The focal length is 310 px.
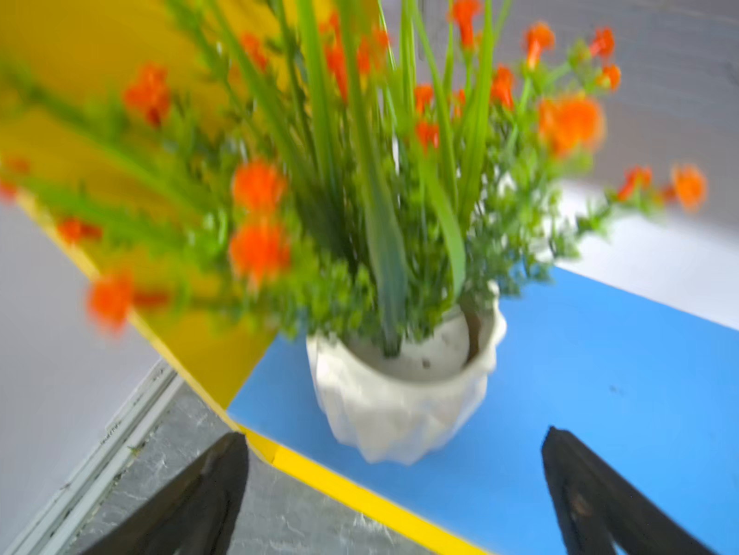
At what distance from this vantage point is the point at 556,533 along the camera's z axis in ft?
0.494

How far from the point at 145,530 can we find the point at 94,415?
1.062 feet

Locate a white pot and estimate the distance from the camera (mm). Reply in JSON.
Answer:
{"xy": [402, 408], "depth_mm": 117}

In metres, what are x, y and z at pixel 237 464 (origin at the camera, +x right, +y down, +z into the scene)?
(-0.039, 0.051, 0.094)

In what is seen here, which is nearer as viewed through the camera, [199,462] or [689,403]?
[199,462]

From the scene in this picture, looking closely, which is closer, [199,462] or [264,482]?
[199,462]

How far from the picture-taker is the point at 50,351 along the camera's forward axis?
259mm

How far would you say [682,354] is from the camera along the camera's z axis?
0.212 m

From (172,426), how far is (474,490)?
28.0cm

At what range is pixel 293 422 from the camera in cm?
17.9

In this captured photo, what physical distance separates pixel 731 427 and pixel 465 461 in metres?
0.176

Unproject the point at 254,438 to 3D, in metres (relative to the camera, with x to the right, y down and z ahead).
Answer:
(-0.089, 0.118, 0.251)

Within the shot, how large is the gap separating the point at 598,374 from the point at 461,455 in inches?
4.40

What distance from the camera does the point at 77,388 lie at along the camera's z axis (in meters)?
0.283

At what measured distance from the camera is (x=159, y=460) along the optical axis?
11.36 inches

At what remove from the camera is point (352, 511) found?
0.270 m

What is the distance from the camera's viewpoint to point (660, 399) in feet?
0.628

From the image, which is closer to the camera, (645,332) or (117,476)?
(645,332)
